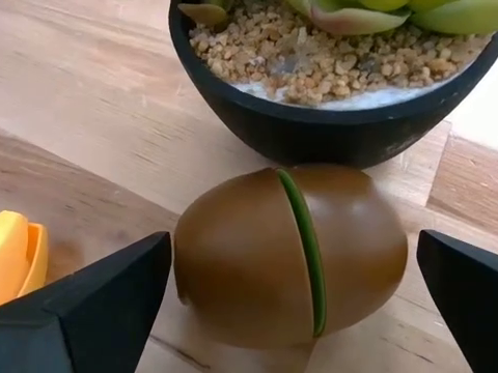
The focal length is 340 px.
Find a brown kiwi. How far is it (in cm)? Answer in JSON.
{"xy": [291, 252], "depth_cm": 7.7}
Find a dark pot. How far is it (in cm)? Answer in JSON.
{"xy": [337, 104], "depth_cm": 8.2}
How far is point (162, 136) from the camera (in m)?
0.154
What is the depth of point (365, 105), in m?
0.081
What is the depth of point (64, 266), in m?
0.130
